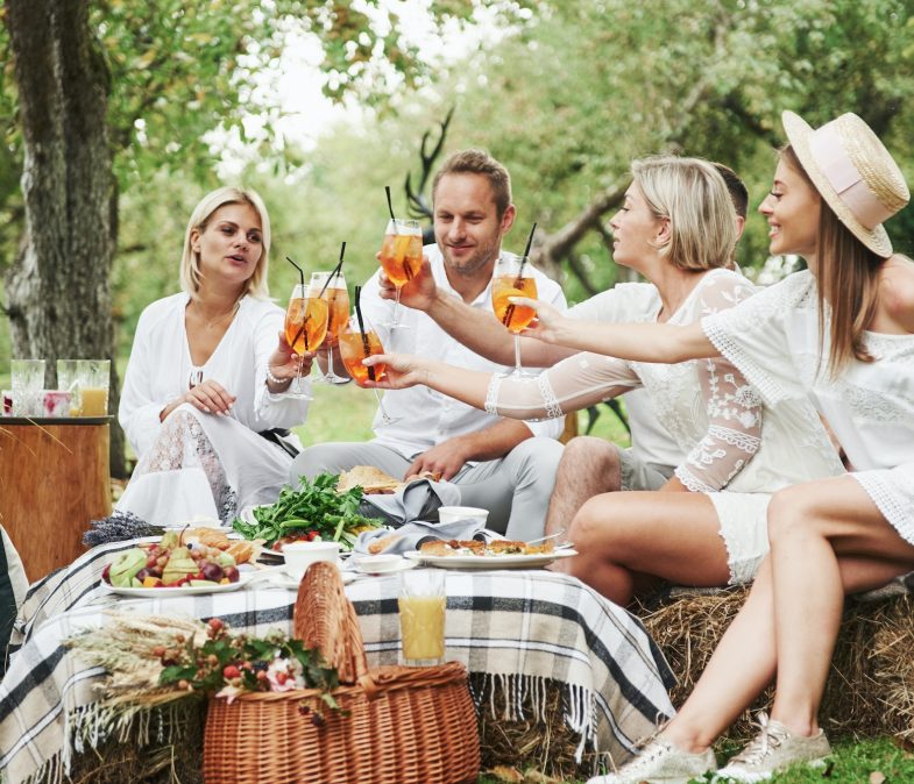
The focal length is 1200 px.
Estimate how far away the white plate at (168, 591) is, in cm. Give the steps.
Edges: (101, 586), (246, 586)
Physical size ≈ 35.7 cm
Size in pixels = 246 − 101 = 145 px
Distance from the camera = focal length × physical size / size in pixels = 1200 × 35.7 / 145 = 295.4 cm
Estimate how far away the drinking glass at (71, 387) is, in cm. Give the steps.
Edges: (68, 359), (71, 415)
Physical size ≈ 23.2 cm
Size in pixels = √((71 − 68)² + (415 − 359)²) = 56 px
Distance from the camera = focal length × physical size / size in pixels = 1200 × 23.2 / 56 = 497.1 cm
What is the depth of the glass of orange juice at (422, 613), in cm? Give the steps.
Edges: (422, 572), (422, 665)
Physical size ≈ 21.7 cm
Size in pixels = 665 − 572 = 93 px
Distance from the camera = focal length × physical size / size in pixels = 1200 × 21.7 / 93 = 280.0 cm
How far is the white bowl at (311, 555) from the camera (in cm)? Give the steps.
Edges: (283, 560), (339, 560)
Physical size ≈ 14.5 cm
Size in pixels = 339 − 283 = 56 px
Distance from the camera = focal length × physical size / size in pixels = 1200 × 14.5 / 56 = 310.7 cm
